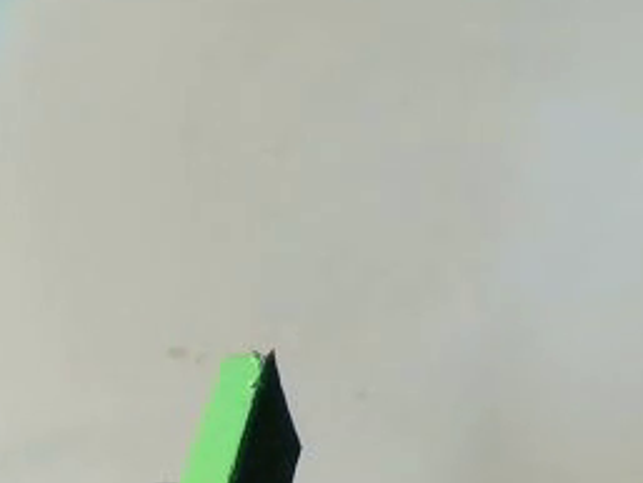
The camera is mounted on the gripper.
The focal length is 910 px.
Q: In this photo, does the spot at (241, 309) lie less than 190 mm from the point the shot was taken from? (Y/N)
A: N
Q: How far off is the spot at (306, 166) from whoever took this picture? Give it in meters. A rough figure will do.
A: 0.42 m
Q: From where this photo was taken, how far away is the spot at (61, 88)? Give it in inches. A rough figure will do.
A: 19 in
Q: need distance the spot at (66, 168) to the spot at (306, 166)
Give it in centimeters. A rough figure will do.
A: 14 cm
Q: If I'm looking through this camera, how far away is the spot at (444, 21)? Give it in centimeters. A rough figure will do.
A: 40 cm
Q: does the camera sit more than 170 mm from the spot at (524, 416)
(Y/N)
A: Y
